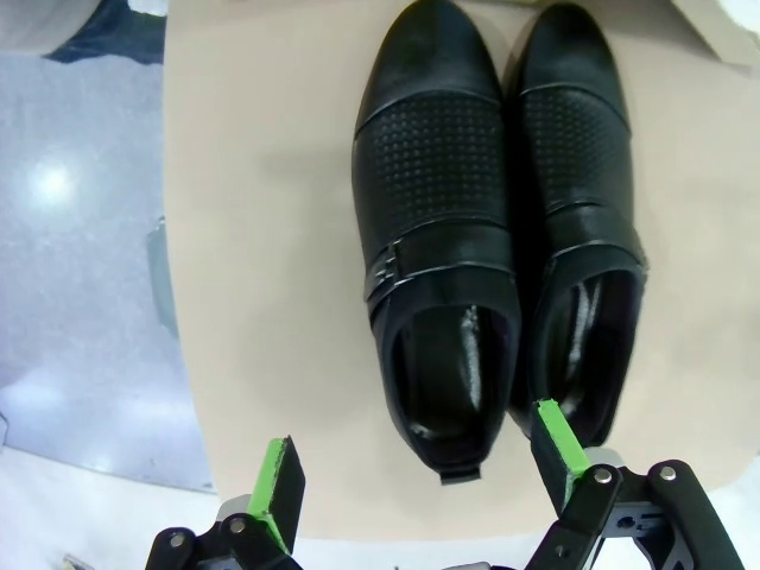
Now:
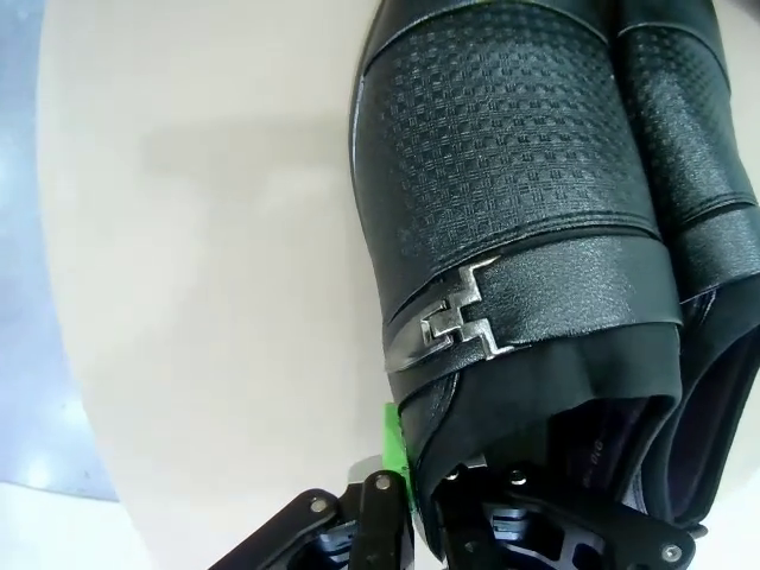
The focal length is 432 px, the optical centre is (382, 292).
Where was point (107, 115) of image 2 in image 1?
[213, 161]
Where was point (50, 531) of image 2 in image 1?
[110, 514]
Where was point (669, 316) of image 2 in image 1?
[498, 267]
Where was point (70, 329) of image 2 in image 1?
[182, 288]
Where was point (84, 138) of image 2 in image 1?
[199, 173]
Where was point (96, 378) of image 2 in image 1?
[196, 320]
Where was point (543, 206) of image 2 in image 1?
[428, 211]
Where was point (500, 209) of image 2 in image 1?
[408, 214]
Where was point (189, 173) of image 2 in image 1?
[262, 197]
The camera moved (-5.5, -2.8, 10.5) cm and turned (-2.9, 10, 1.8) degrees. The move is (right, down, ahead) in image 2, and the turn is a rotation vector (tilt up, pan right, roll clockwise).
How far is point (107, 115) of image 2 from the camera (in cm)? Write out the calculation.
In image 1: (213, 161)
Lens distortion: too large to triangulate
Depth by eye ≈ 13.4 cm
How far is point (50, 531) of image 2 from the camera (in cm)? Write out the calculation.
In image 1: (110, 514)
Lens distortion: too large to triangulate
Depth by eye ≈ 130.8 cm
